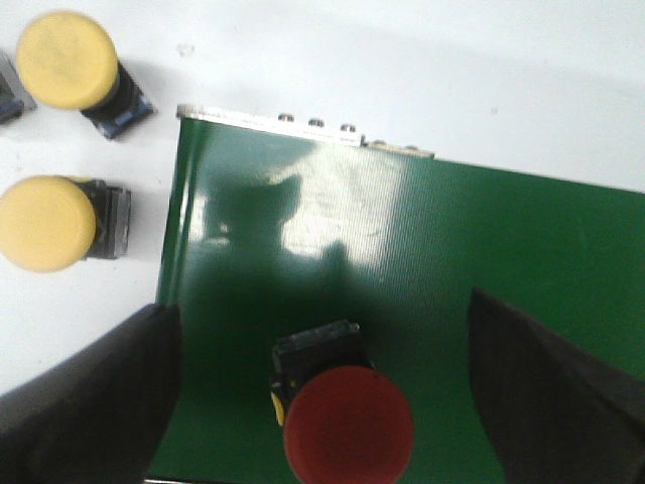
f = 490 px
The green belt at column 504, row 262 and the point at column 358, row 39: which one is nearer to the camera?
green belt at column 504, row 262

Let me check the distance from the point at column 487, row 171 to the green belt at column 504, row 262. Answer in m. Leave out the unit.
0.042

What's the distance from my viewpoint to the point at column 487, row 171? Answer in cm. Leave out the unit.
22.2

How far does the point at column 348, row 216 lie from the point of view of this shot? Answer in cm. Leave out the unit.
21.6

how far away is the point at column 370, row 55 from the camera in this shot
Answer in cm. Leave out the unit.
28.5

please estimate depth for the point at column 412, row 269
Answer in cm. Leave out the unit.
22.1

